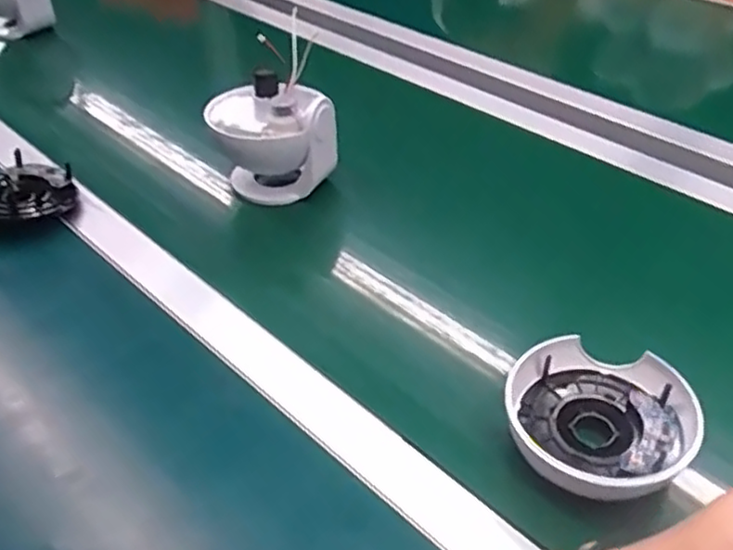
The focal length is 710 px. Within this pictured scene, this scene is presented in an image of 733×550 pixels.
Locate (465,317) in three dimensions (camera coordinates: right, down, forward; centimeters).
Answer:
(12.8, 5.5, 91.0)

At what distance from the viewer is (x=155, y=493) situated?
43.3 centimetres

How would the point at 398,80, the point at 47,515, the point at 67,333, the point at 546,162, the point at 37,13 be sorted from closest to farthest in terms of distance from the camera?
the point at 47,515, the point at 67,333, the point at 398,80, the point at 546,162, the point at 37,13

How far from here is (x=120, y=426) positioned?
468 millimetres

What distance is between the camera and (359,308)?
0.704 m

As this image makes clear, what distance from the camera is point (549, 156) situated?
843mm

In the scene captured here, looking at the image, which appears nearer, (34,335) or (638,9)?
(34,335)

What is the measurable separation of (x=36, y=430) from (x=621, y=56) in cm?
116.8

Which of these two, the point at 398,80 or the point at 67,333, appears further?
the point at 398,80

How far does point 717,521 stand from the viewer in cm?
27.8

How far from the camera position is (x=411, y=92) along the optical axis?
30.38 inches

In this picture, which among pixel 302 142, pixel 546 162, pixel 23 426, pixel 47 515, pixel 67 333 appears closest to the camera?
pixel 47 515

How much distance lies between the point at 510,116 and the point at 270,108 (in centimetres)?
30.0

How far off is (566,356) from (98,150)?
25.22 inches

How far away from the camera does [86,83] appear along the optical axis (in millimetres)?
1147

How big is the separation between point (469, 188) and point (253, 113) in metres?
0.287

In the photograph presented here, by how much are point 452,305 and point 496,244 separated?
0.312 feet

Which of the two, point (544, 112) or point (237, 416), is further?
point (544, 112)

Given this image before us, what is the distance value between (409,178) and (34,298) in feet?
1.381

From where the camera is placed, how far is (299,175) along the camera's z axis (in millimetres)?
684

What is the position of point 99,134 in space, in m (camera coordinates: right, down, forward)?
(-0.312, -0.165, 0.844)

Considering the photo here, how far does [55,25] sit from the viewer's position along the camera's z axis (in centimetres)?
106.0

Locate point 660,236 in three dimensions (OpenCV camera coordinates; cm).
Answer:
(37.3, -4.9, 89.1)
